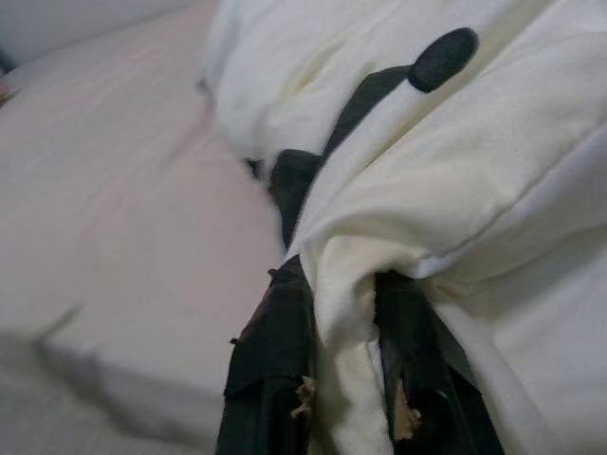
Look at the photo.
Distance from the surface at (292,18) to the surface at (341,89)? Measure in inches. 3.3
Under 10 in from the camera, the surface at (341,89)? Yes
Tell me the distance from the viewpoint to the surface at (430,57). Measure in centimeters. 9.9
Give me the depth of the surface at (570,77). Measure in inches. 3.1
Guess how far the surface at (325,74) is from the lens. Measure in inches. 6.5
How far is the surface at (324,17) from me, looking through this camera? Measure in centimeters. 18.5
